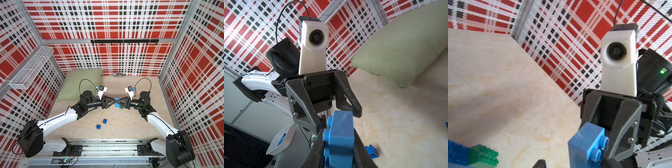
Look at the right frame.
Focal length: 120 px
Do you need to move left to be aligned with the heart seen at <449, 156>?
Yes.
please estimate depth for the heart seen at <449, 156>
Approximately 0.180 metres.
